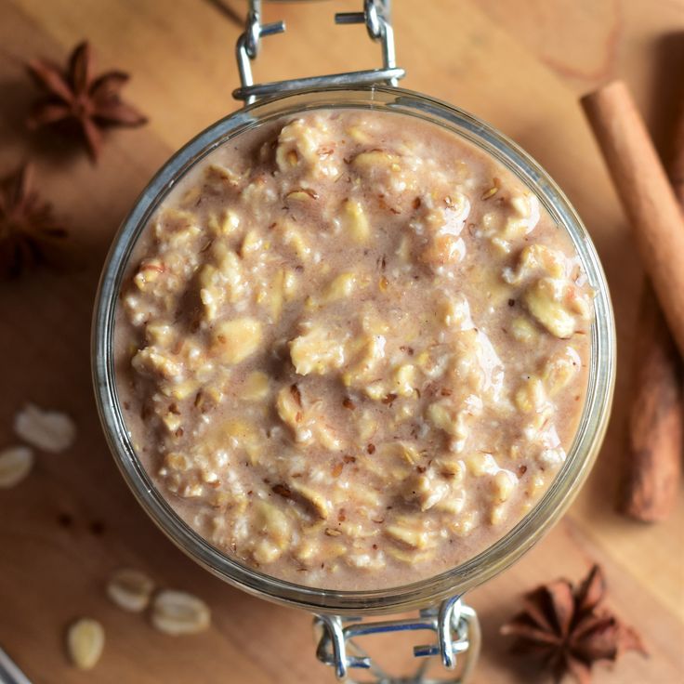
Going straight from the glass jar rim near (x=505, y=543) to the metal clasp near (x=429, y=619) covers 2.1 cm.
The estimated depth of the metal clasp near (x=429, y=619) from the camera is 23.9 cm.
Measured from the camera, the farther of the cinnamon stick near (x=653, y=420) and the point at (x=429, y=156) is the cinnamon stick near (x=653, y=420).
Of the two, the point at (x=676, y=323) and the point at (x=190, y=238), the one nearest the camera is the point at (x=190, y=238).
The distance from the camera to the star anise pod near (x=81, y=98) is 26.4 cm.
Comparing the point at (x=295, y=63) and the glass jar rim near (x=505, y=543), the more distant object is the point at (x=295, y=63).
